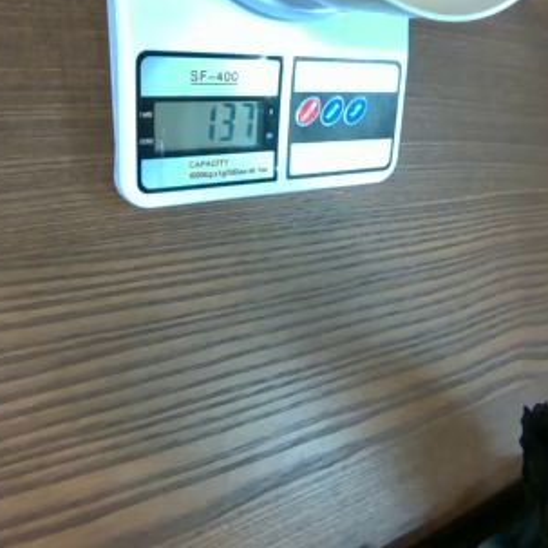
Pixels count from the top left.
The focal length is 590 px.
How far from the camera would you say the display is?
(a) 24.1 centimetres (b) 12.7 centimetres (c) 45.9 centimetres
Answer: (a) 24.1 centimetres
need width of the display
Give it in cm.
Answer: 1.9 centimetres
